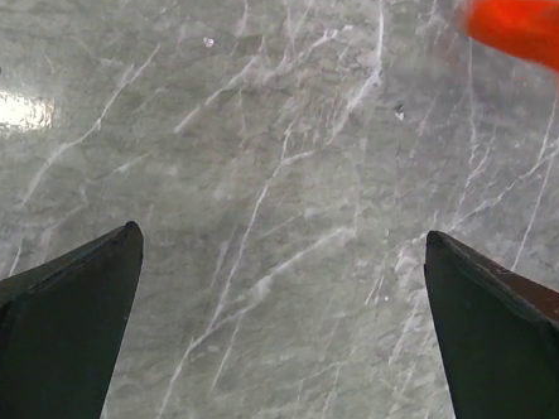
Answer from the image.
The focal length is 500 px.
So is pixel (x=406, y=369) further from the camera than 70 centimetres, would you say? Nope.
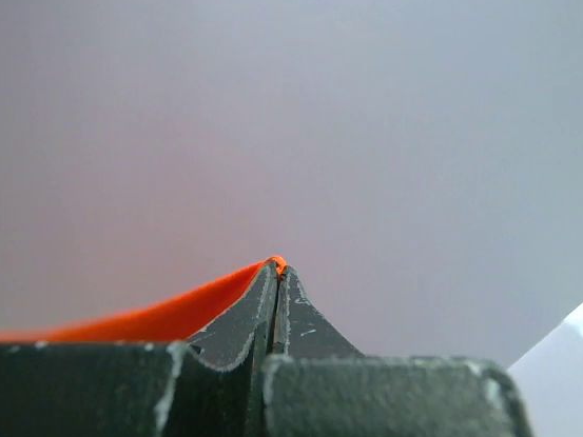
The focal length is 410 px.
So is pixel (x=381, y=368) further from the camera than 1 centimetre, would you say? Yep.
